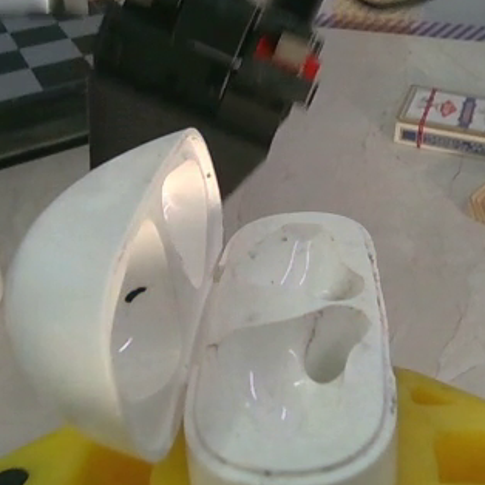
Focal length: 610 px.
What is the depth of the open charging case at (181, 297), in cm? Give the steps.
Actual span ≈ 4.1 cm
Edges: (57, 198), (395, 467)
Span in pixels = √((395 − 57)² + (467 − 198)²) = 432 px
Distance from the camera = focal length × actual span / span in pixels = 610 × 4.1 / 432 = 5.8 cm
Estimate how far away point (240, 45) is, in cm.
16.7
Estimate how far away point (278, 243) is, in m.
0.082
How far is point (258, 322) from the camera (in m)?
0.066
